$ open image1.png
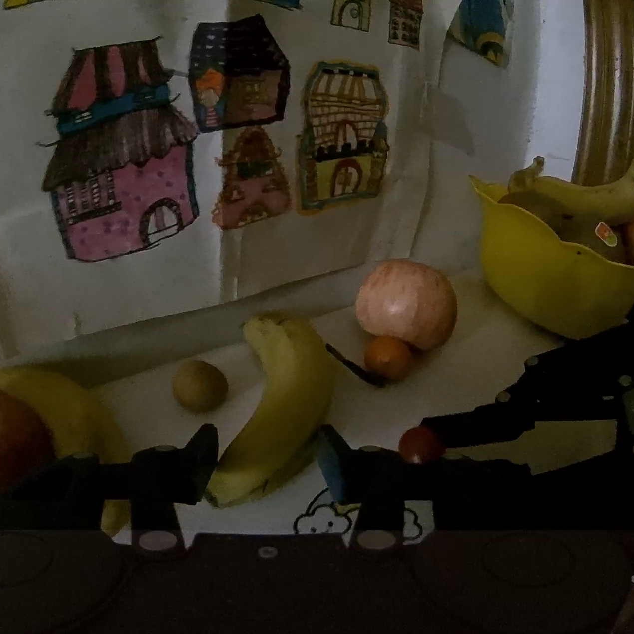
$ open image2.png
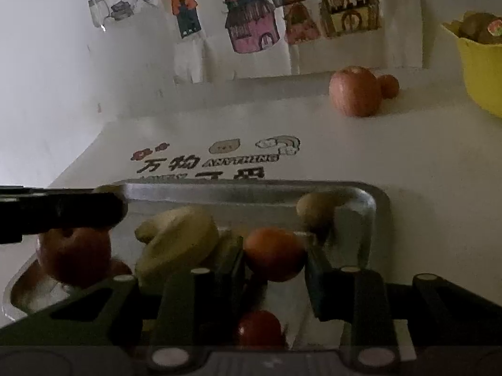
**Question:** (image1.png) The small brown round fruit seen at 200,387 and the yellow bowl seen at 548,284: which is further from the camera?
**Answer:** the yellow bowl

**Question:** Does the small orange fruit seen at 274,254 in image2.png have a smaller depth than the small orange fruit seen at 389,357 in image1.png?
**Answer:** yes

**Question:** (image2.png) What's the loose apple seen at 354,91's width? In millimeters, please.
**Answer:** approximately 63 mm

